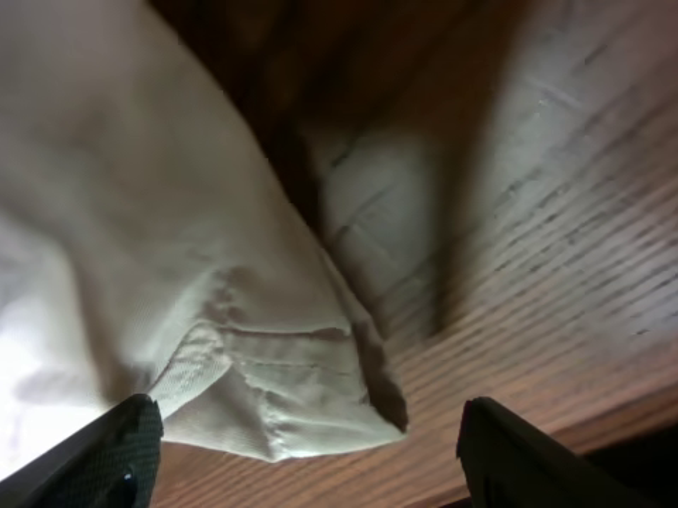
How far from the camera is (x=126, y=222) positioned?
0.078 m

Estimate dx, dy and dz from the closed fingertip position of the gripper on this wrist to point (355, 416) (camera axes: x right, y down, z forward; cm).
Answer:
(1.0, -0.2, -0.2)

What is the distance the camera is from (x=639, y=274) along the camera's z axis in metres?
0.095

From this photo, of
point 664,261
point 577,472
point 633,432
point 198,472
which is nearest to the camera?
point 577,472

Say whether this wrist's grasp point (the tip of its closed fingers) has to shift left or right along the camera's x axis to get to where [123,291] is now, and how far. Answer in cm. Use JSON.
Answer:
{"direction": "left", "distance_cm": 3.5}

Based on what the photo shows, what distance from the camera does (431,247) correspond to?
8.9 cm

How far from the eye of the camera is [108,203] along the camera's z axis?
2.98 inches

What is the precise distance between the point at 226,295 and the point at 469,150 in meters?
0.050

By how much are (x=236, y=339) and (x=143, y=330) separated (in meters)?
0.020

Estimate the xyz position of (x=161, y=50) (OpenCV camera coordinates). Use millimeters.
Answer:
(-24, -28, 61)

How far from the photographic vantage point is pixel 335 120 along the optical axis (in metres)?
0.071

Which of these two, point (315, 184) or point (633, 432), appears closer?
point (315, 184)

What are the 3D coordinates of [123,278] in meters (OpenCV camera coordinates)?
(-0.041, 0.005, 0.085)

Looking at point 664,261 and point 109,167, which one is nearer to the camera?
point 109,167

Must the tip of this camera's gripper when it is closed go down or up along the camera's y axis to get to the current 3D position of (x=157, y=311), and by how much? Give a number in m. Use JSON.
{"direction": "up", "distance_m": 0.023}

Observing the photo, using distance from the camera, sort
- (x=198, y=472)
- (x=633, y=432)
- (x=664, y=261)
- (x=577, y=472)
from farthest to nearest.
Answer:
(x=198, y=472) > (x=633, y=432) > (x=664, y=261) > (x=577, y=472)

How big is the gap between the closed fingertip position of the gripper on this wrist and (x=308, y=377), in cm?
1.2

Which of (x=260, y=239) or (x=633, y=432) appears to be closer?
(x=260, y=239)

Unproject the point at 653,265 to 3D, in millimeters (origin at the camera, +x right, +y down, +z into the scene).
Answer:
(61, 2, 93)

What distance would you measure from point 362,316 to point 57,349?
65 millimetres

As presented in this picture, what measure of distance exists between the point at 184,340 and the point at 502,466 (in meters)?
0.064

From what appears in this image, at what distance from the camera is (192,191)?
0.244ft

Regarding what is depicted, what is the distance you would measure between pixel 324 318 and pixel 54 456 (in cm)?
4.7

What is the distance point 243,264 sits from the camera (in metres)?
0.082

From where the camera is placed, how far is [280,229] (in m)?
0.078

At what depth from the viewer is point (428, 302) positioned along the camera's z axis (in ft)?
0.325

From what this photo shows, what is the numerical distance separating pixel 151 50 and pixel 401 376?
9.1cm
